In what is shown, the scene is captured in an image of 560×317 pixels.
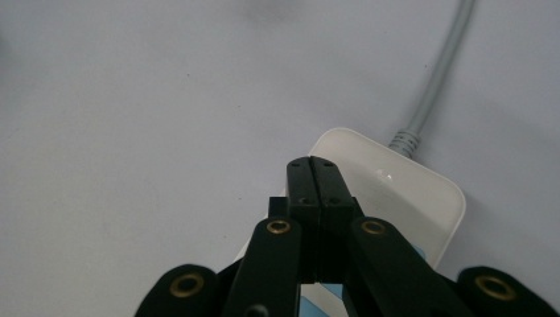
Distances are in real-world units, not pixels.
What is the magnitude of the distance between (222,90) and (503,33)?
174mm

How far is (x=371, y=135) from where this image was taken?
0.161 m

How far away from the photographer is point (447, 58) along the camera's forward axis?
0.168m

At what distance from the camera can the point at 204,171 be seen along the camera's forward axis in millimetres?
177

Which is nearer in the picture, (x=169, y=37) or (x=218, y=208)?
(x=218, y=208)

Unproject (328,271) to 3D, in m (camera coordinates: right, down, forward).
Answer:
(0.013, 0.031, 0.078)

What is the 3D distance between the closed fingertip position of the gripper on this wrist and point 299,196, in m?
0.032

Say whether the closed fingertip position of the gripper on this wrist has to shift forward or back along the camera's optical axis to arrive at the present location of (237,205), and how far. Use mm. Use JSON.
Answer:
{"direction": "forward", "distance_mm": 52}

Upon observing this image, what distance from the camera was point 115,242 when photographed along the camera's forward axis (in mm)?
173

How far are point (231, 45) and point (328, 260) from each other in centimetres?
17.8

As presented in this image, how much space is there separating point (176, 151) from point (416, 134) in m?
0.144

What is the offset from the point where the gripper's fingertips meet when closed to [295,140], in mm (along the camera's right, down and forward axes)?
(1, -19, 59)

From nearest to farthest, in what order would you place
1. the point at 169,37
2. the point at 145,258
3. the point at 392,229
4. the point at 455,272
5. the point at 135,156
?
the point at 392,229, the point at 455,272, the point at 145,258, the point at 135,156, the point at 169,37

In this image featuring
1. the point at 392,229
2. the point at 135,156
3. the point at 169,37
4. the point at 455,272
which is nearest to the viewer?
the point at 392,229

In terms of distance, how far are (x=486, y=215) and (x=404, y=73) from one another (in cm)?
8.9

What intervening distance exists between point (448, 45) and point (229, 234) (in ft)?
0.558

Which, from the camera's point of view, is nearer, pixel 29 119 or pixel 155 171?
pixel 155 171

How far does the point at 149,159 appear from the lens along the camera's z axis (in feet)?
0.621

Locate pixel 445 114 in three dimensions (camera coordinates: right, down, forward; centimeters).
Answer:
(9.2, -2.5, 15.7)

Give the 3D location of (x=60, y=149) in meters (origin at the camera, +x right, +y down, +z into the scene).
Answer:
(-0.161, -0.007, 0.209)

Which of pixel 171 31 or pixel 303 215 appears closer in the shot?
pixel 303 215

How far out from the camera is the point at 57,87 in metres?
0.234

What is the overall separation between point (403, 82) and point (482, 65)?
0.044 meters

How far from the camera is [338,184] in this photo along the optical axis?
0.086 m

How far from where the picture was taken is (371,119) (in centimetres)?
16.5

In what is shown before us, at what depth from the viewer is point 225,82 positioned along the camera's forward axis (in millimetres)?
198

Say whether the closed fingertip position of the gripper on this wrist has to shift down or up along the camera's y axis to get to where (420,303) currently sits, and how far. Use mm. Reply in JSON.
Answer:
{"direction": "down", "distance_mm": 16}
